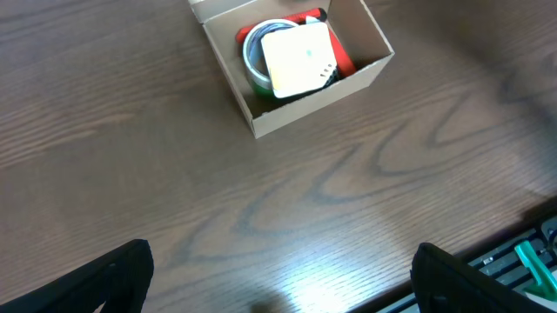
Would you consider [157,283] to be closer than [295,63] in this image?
No

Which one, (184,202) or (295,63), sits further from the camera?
(184,202)

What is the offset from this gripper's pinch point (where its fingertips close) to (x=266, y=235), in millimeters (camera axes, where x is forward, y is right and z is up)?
(299, -18, -76)

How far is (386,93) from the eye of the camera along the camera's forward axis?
43.1 cm

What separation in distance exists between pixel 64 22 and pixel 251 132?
349 mm

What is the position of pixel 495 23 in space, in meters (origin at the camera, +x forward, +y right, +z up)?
(0.455, 0.350, 0.216)

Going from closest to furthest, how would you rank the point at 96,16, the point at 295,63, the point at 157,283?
the point at 295,63
the point at 157,283
the point at 96,16

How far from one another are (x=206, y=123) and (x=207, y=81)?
66mm

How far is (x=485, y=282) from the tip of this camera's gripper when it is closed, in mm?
58

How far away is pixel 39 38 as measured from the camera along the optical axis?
43.6 centimetres

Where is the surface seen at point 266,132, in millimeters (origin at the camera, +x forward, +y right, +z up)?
(410, -20, 35)

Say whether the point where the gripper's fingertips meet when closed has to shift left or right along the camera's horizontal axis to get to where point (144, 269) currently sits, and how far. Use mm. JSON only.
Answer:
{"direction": "left", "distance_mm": 44}

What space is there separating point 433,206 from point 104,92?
51.5 cm

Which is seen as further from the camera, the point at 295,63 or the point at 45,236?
the point at 45,236

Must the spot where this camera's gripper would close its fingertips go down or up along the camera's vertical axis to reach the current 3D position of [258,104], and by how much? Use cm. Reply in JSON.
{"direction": "up", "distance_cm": 11.2}

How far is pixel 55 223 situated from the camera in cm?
39.2

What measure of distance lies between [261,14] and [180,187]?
10.29 inches

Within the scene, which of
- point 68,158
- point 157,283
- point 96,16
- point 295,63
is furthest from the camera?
point 96,16

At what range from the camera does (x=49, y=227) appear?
39.1 centimetres

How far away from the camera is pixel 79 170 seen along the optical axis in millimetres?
404

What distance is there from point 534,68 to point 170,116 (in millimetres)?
573

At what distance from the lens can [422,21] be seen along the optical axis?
1.485 feet

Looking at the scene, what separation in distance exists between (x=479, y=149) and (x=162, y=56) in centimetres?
50.1

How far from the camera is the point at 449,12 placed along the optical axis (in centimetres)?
45.6

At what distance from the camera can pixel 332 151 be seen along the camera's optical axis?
0.415 m

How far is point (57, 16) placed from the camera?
17.46 inches

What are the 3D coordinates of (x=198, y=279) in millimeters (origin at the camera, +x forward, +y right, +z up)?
(383, -111, -167)
